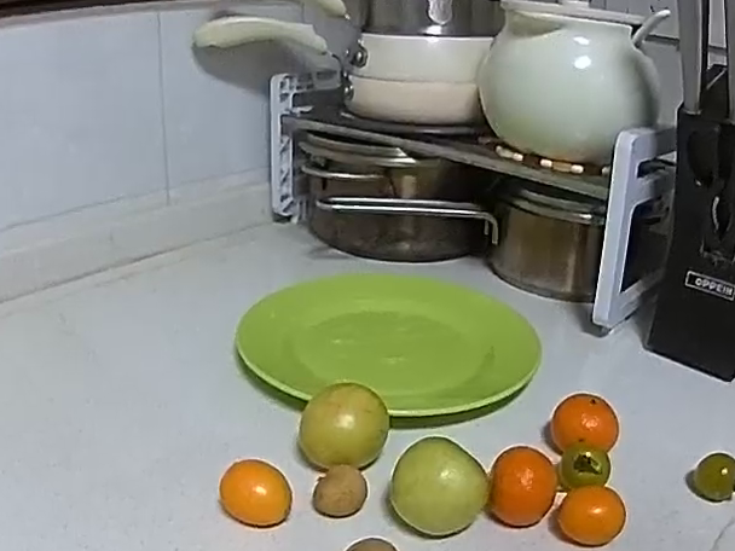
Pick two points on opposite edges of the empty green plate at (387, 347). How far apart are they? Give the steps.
Physical size ≈ 22.4 cm
Edges: (235, 349), (542, 349)
Apparent size = 542 − 235 = 307 px
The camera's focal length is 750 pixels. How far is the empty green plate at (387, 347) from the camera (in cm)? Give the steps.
Depth = focal length × physical size ÷ apparent size = 750 × 22.4 ÷ 307 = 54.7 cm
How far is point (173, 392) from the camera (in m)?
0.511
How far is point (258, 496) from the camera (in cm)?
37.7
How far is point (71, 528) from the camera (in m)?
0.386
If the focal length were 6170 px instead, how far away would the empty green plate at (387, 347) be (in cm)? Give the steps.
Depth = focal length × physical size ÷ apparent size = 6170 × 22.4 ÷ 307 = 450.2 cm
